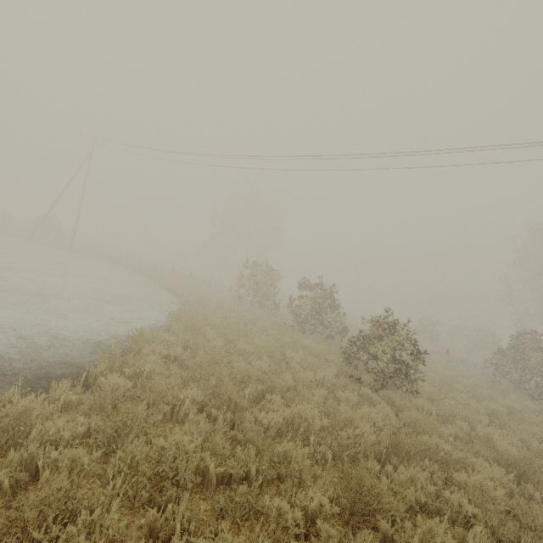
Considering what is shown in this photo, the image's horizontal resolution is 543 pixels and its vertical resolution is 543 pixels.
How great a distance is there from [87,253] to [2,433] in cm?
3109

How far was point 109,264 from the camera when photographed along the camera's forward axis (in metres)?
26.9

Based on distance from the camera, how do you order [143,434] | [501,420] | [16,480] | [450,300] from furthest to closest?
1. [450,300]
2. [501,420]
3. [143,434]
4. [16,480]

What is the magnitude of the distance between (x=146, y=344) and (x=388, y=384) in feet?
23.8

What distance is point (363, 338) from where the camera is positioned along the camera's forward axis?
29.2 feet

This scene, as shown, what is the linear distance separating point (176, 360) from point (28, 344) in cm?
335

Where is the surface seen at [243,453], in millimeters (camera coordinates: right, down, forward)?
(-404, 2587, 3859)

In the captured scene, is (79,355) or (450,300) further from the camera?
(450,300)

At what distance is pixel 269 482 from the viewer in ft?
12.9

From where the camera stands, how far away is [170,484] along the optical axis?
3115 mm

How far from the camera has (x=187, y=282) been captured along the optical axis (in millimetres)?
23359

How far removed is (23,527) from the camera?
233 cm

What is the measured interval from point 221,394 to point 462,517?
13.5 ft

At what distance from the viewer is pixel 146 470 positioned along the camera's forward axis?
2889 mm

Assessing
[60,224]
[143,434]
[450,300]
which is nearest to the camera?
[143,434]

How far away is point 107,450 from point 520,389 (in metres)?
18.5

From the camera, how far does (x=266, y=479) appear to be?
3719mm

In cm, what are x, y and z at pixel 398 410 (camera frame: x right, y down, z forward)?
(346, 379, 741)

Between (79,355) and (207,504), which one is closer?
(207,504)

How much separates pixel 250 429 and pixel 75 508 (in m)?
2.51

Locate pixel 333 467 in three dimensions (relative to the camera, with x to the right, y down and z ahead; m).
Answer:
(1.08, 3.39, 4.71)

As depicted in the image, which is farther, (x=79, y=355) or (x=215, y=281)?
(x=215, y=281)
